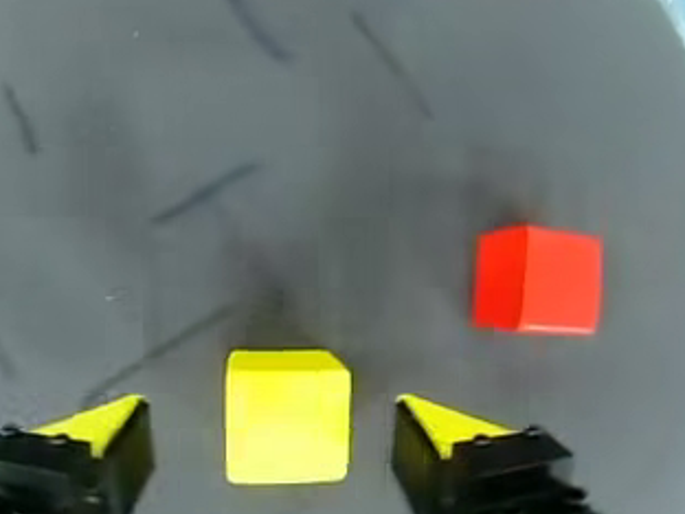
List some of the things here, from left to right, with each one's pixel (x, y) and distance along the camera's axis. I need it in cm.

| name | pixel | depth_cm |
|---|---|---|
| yellow cube | [288, 414] | 10.6 |
| red cube | [534, 280] | 11.7 |

